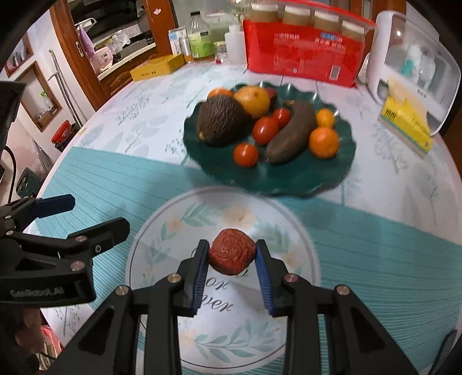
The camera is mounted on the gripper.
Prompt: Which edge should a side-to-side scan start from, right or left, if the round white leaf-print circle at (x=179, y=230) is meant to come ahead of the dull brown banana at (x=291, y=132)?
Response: left

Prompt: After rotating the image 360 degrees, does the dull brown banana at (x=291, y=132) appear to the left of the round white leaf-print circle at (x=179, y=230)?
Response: no

